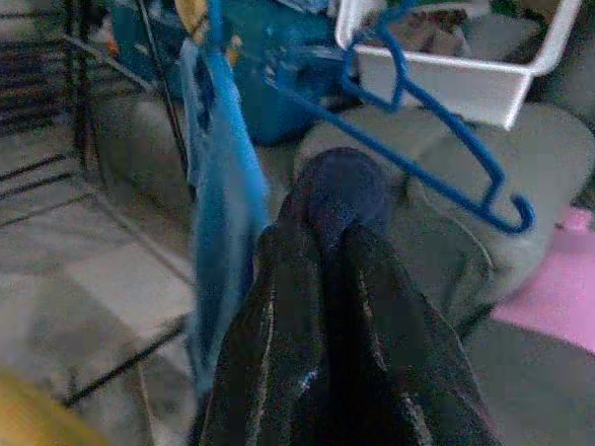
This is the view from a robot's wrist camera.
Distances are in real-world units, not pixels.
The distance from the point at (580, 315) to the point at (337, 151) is 0.644 m.
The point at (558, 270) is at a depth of 0.675 m.
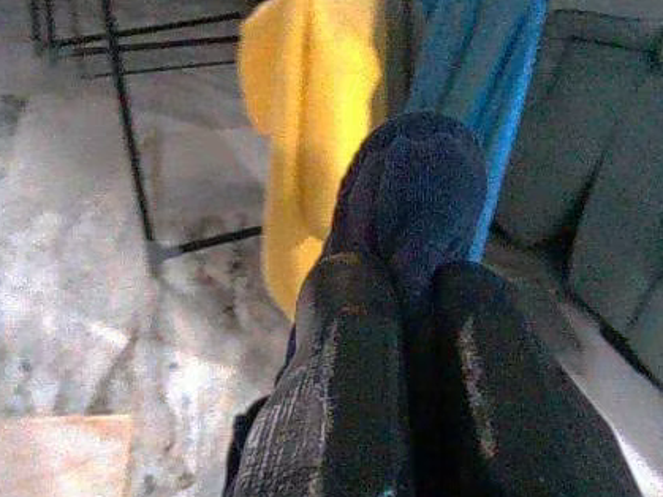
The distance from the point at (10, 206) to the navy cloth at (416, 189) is 1.311 m.
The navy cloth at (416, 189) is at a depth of 0.092 m.
